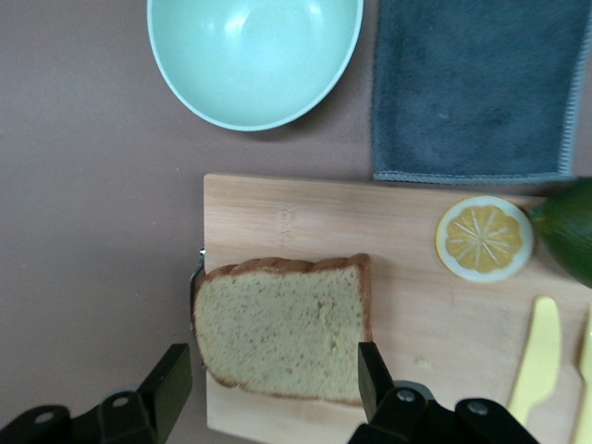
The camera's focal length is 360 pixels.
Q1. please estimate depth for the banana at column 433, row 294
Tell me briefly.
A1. I can't spot any banana.

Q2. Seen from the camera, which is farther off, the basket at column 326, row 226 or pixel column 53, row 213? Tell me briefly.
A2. I don't see the basket anywhere in the frame.

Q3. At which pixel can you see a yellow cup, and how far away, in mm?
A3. I can't tell, because I don't see any yellow cup.

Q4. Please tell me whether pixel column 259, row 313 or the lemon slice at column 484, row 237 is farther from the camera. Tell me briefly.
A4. Pixel column 259, row 313 sits farther back.

